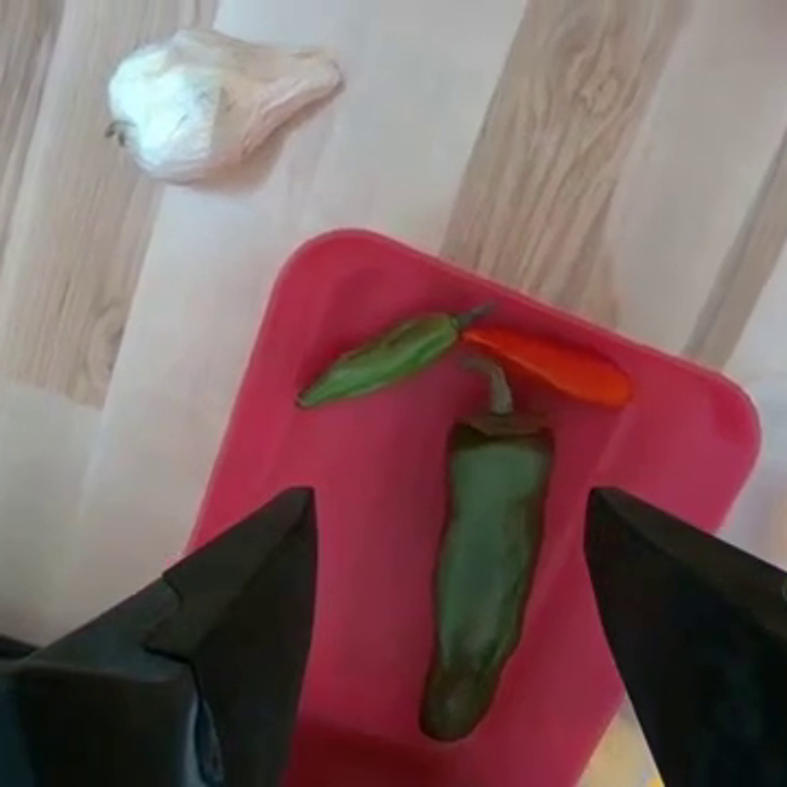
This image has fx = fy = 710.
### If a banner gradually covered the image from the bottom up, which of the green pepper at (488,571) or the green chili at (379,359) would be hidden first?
the green pepper

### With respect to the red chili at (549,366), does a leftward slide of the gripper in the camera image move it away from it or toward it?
away from it

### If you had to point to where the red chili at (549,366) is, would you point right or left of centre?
right

